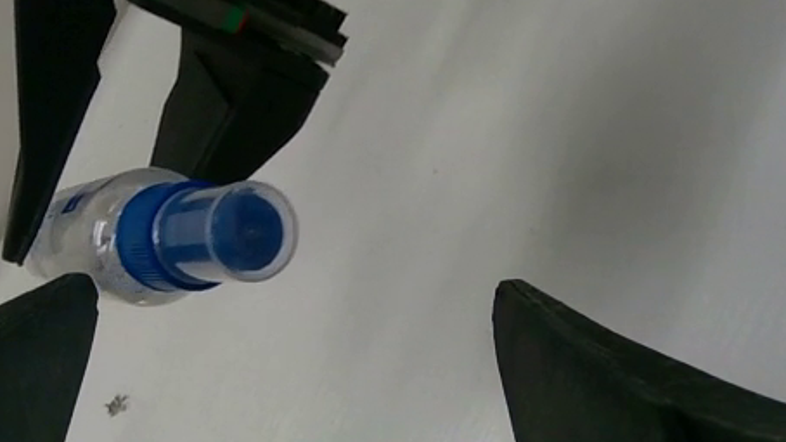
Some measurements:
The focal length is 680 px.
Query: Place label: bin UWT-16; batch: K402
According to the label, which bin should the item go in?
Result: Bin UWT-16
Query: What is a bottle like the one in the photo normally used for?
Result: It is normally used for holding and dispensing a liquid.
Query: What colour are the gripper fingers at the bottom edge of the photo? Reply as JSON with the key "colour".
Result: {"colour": "black"}
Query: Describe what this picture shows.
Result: A small clear bottle with a coloured top is near the dark jaws of a gripper, above a plain pale surface, with more dark gripper fingers at the bottom edge.
Query: Are the gripper fingertips closer than 2 cm to the spot at pixel <193, 234>? (Y/N)
Result: N
